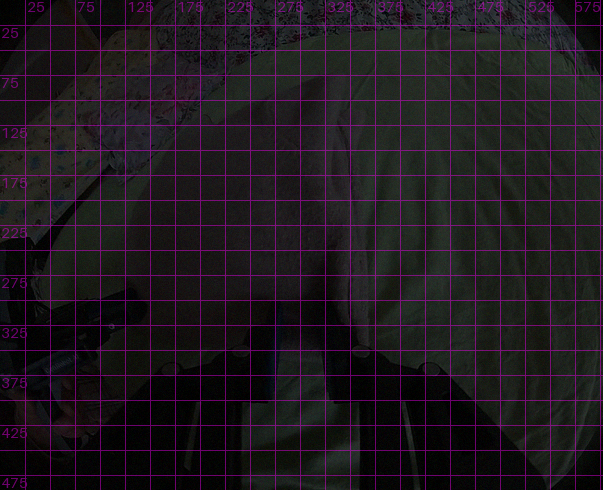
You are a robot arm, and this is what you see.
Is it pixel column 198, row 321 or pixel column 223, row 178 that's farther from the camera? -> Pixel column 223, row 178.
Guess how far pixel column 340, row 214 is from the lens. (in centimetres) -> About 11.6 centimeters.
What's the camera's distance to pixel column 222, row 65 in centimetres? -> About 43.2 centimeters.
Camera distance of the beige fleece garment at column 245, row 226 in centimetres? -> About 12.9 centimeters.
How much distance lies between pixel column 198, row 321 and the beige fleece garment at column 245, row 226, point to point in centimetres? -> About 6.4 centimeters.
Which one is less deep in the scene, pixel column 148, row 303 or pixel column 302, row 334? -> Pixel column 302, row 334.
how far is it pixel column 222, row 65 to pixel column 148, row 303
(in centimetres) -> About 59.7 centimeters.
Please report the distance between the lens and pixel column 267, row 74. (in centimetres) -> About 35.2 centimeters.
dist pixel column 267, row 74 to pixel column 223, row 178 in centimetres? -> About 35.6 centimeters.
